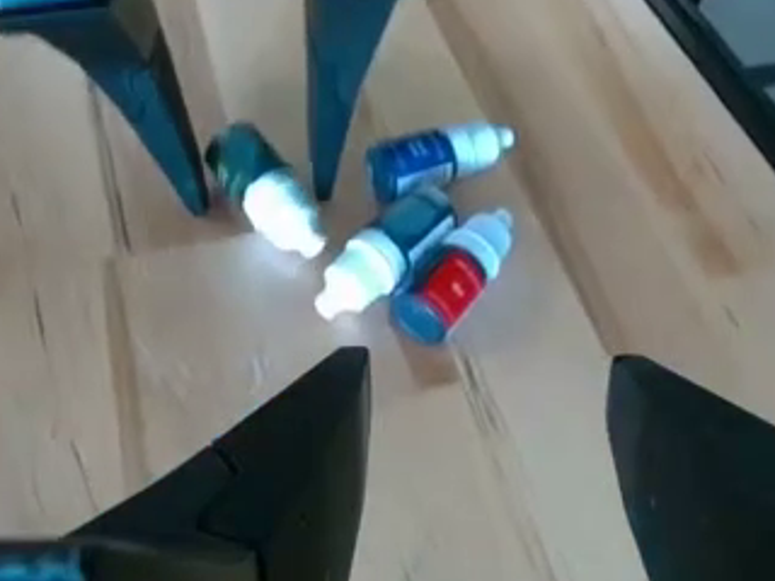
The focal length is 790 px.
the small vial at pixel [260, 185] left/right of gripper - left
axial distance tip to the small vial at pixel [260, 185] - 126 millimeters
